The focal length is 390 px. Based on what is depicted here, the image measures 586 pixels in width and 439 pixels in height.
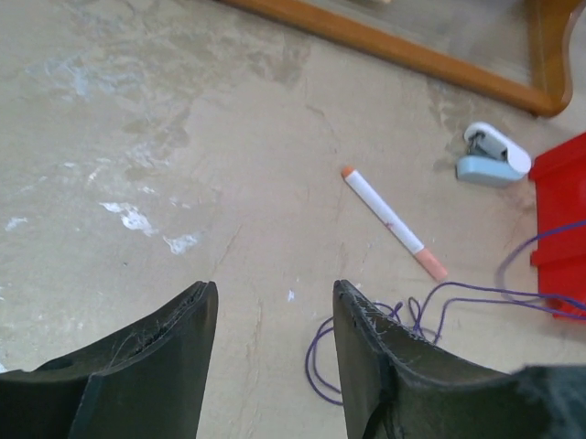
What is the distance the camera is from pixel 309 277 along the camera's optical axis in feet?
0.991

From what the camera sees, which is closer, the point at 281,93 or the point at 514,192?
the point at 281,93

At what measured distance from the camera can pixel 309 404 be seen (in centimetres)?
27.5

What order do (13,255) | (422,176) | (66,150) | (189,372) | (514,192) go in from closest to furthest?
(189,372), (13,255), (66,150), (422,176), (514,192)

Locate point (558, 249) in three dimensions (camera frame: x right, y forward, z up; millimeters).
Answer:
(233, 340, -26)

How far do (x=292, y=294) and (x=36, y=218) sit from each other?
0.183m

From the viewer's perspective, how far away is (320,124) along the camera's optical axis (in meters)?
0.346

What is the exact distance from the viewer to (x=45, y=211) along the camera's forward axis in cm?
26.3

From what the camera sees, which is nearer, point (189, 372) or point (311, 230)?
point (189, 372)

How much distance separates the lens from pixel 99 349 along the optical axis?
0.081m

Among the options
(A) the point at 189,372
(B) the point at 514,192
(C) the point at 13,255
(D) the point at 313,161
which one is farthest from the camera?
(B) the point at 514,192

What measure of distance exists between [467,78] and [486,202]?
12.3cm

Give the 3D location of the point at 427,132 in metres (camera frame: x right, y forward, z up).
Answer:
(0.129, 0.377, 0.084)

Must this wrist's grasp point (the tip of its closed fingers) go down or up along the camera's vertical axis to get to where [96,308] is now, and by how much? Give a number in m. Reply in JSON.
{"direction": "down", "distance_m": 0.032}

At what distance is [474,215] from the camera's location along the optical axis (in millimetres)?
364

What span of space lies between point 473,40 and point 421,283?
289mm

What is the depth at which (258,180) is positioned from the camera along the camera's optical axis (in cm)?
31.3

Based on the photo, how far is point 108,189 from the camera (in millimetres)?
279

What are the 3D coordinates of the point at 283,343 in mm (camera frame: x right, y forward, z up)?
(-7, 282, -89)

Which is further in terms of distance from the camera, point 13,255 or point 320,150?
point 320,150

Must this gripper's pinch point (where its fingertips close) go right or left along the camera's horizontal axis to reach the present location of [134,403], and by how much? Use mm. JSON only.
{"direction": "left", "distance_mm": 21}

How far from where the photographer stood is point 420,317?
0.319 meters

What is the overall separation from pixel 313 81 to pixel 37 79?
218mm

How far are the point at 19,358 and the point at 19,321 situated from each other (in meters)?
0.022

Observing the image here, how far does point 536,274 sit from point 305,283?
22.8 centimetres

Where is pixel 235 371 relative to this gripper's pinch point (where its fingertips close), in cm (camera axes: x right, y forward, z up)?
(-3.2, 12.0, -7.8)

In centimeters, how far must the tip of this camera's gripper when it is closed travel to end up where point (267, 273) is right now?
14.7
